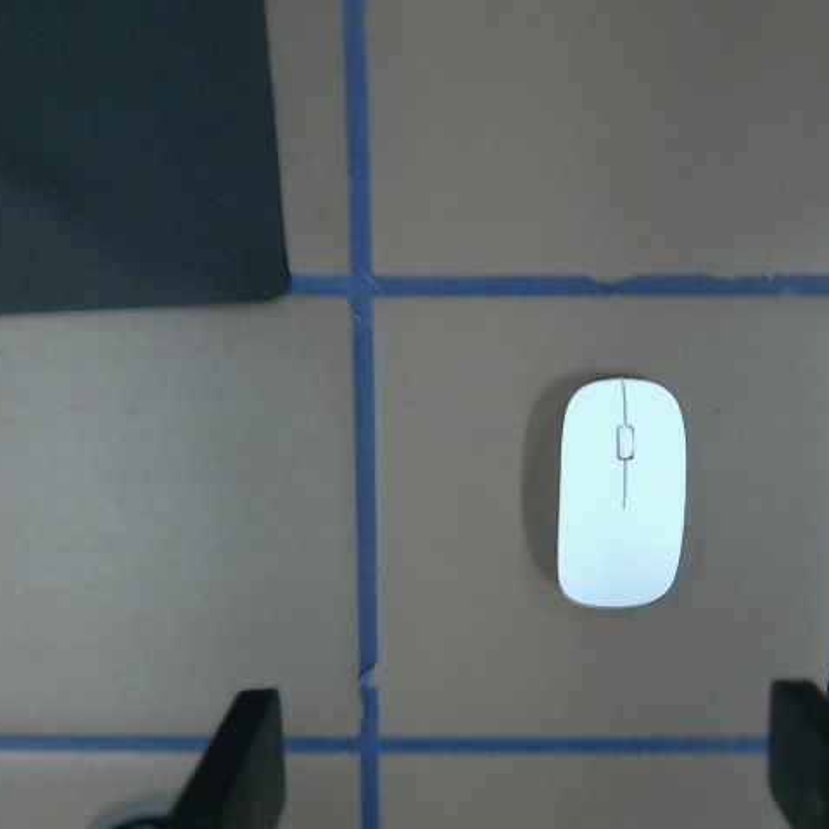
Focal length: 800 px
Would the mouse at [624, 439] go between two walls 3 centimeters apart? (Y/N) N
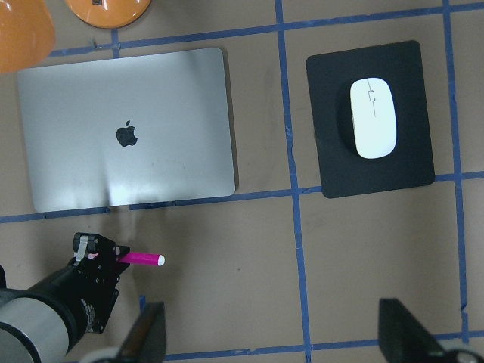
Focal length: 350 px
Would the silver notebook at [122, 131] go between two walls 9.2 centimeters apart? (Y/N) N
